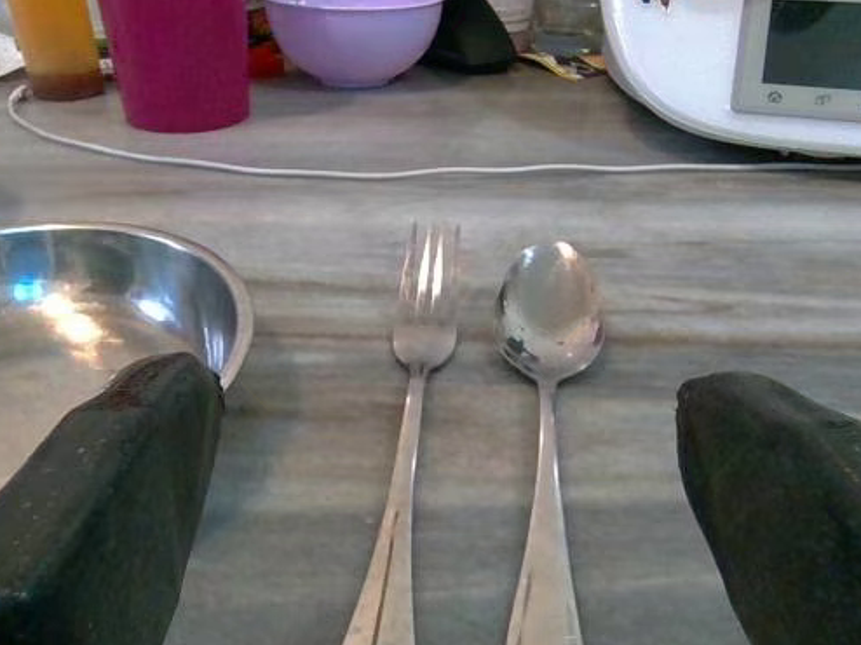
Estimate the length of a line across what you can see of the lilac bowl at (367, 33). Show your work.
True size: about 11.8 cm
Edges: (274, 33), (434, 33)
Size in pixels = 434 - 274 = 160 px
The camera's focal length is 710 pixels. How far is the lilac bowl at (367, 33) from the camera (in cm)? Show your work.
Depth = focal length * true size / size in pixels = 710 * 11.8 / 160 = 52.4 cm
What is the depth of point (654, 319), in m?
0.275
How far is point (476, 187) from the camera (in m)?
0.384
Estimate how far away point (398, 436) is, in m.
0.218
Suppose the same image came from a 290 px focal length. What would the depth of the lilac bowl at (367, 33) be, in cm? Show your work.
Depth = focal length * true size / size in pixels = 290 * 11.8 / 160 = 21.4 cm
